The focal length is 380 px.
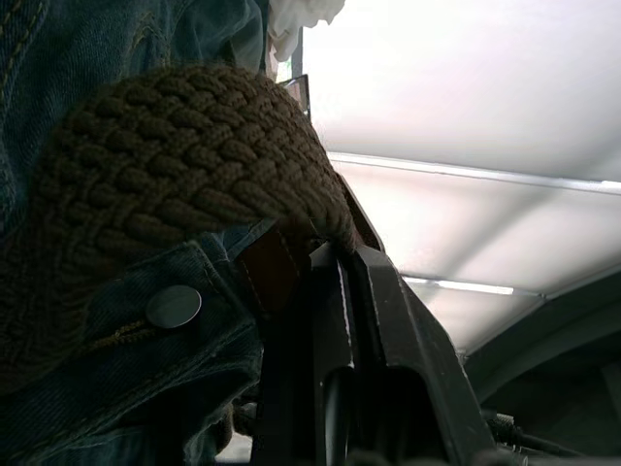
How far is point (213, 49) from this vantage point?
24.7 centimetres

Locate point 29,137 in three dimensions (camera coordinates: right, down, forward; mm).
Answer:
(-80, -27, 108)

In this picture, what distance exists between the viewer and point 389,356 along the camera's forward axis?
0.060 metres

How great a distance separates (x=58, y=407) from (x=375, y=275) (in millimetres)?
87

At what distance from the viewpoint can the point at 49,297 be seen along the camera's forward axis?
0.069 metres

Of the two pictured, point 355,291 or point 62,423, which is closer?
point 355,291

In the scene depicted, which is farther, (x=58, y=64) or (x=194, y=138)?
(x=58, y=64)

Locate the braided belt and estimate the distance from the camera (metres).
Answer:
(176, 156), 0.063 metres

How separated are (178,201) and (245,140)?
1.6 centimetres

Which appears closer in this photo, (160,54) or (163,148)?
(163,148)

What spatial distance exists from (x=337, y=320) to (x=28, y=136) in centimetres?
10.4

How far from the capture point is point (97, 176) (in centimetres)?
6.3

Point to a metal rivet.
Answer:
[173, 306]

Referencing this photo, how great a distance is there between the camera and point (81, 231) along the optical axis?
62mm

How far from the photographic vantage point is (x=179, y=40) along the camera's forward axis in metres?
0.200

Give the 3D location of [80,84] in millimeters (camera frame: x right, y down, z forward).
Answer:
(-74, -48, 122)

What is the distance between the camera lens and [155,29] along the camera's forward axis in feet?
0.542

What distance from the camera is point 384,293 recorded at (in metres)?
0.070

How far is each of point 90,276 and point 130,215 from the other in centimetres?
1.4
